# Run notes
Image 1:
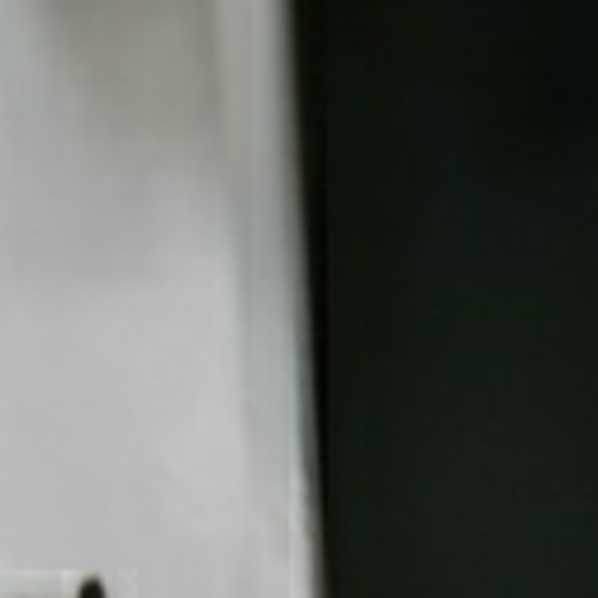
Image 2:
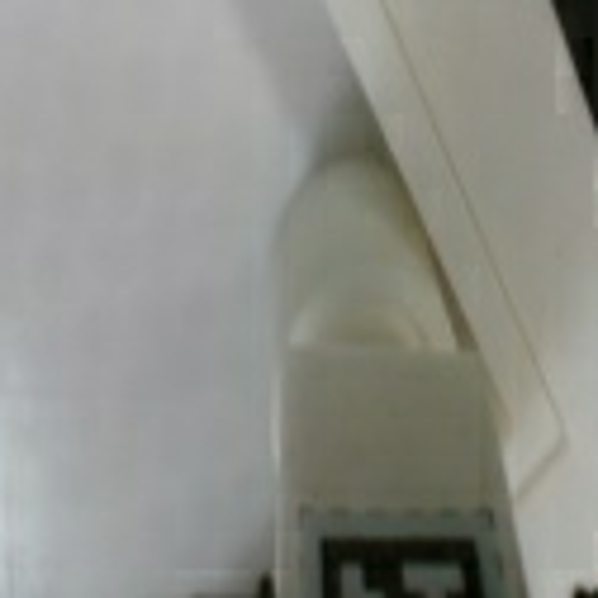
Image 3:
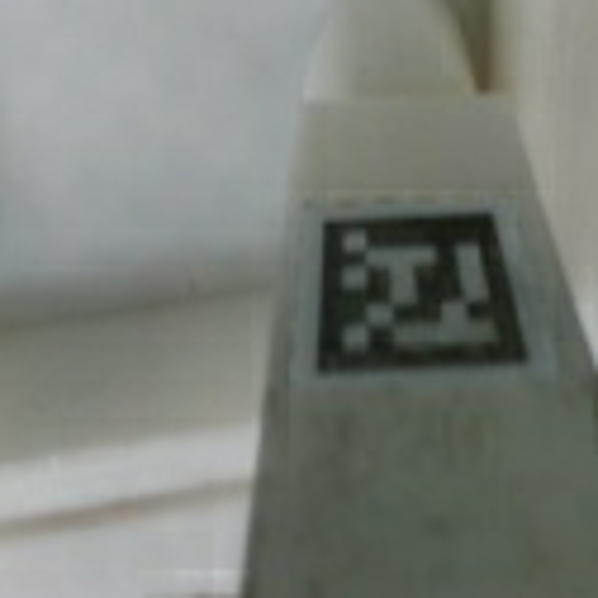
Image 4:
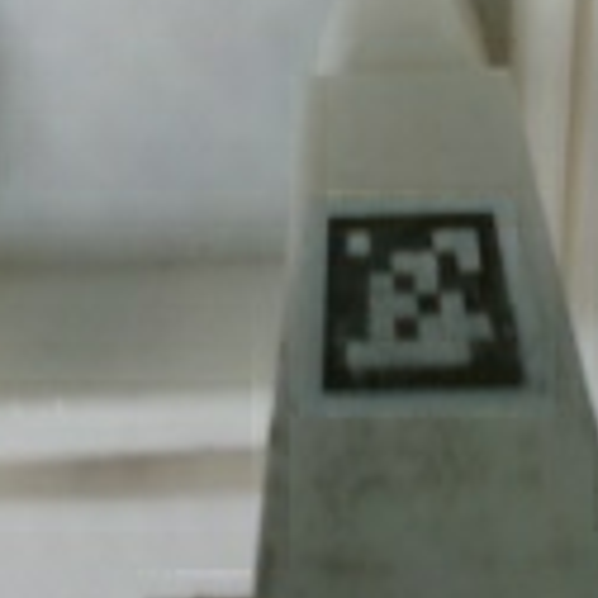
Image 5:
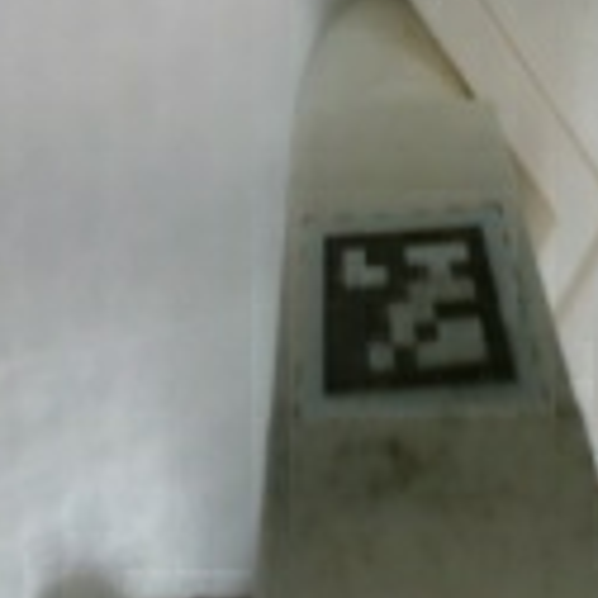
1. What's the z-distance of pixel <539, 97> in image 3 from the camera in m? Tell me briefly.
Looks like 0.113 m.
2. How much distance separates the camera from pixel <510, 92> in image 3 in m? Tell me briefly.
0.119 m from the camera.
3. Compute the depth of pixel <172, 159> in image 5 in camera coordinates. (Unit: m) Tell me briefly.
Close to 0.144 m.
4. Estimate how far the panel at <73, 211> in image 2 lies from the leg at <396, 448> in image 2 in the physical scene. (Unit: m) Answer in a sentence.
They're about 0.079 m apart.
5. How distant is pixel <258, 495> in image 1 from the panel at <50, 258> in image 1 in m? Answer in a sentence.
They're about 0.038 m apart.
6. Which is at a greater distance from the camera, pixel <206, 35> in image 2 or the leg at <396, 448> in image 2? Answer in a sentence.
Pixel <206, 35> in image 2 is further away.
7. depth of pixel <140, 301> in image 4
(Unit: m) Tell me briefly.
Close to 0.152 m.
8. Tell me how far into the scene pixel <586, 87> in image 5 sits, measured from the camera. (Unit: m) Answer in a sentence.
It's 0.114 m away.
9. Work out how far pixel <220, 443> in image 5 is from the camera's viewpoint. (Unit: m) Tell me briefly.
0.161 m from the camera.
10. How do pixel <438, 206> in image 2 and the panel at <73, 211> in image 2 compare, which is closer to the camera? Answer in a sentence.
It looks like pixel <438, 206> in image 2 is nearer.
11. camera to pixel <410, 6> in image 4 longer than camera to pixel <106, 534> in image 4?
Nope
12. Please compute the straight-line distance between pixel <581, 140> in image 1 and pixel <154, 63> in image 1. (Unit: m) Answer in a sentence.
It comes to 0.064 m.
